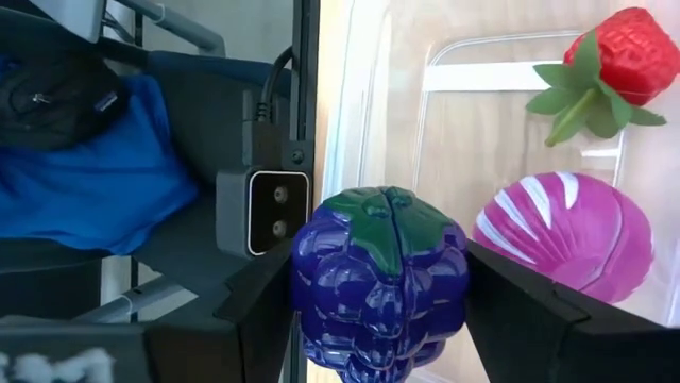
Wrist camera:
Panning which way, right or left, would be sensible if you want the small strawberry at (x=619, y=68) centred in the shot?
right
A vertical line starts at the photo's centre and slides sideways. To reach a side edge without ever crossing the red strawberry at (x=639, y=49), which way should it slide, right or left?
left
